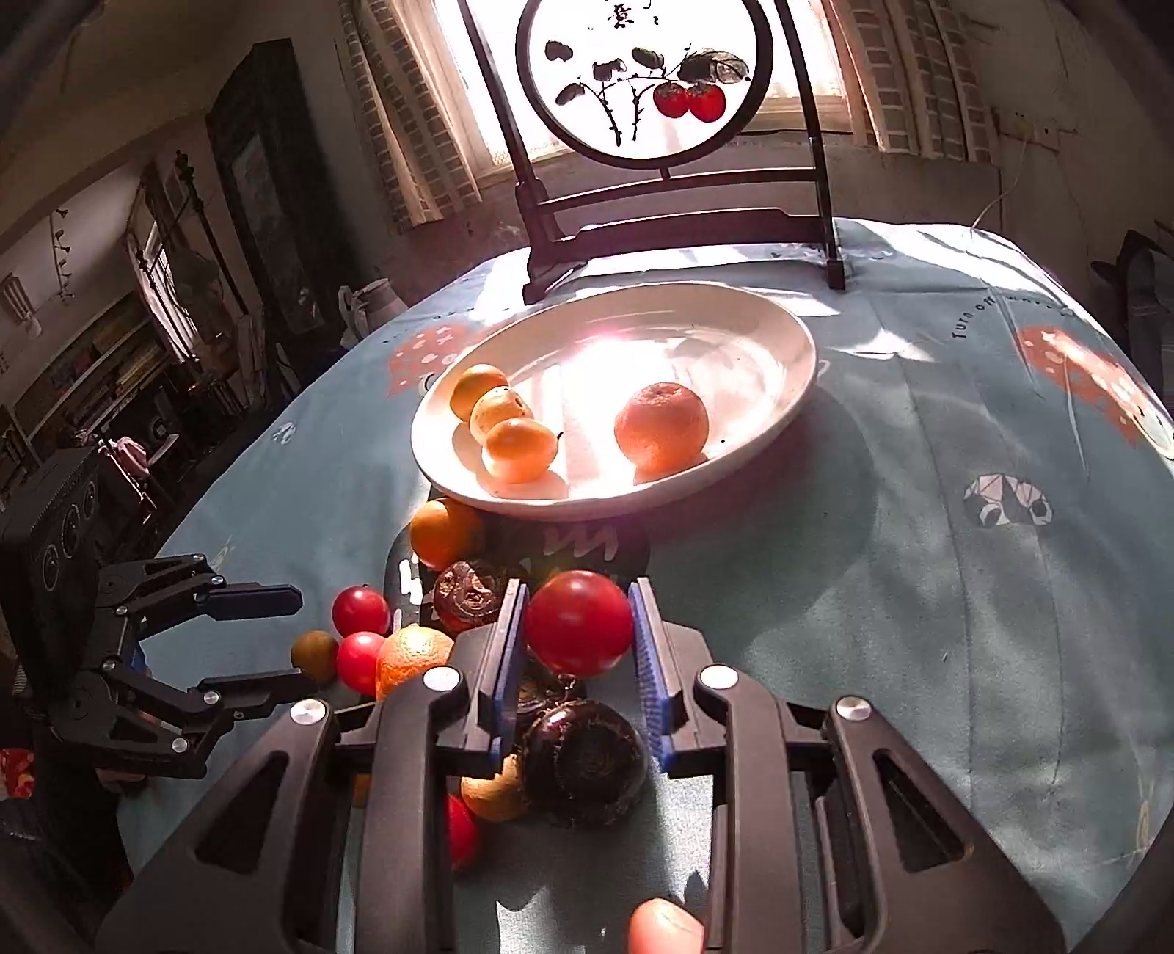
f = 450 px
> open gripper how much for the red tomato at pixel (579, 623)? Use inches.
1.1
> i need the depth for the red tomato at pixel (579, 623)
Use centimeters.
10.6
